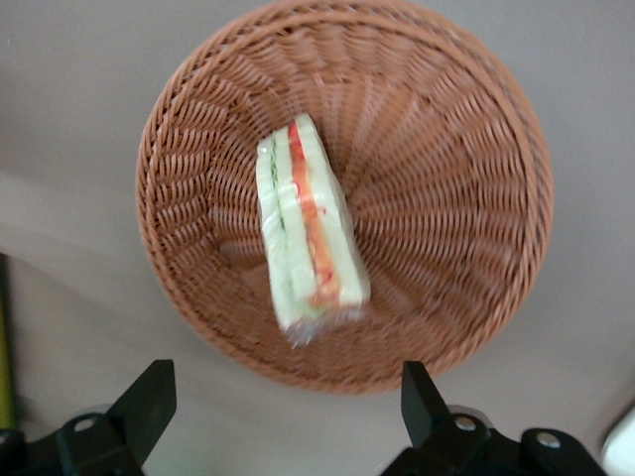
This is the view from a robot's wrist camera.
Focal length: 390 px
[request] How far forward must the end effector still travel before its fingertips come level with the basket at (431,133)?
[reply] About 0.137 meters.
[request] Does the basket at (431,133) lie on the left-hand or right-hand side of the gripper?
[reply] Pretty sure it's right.
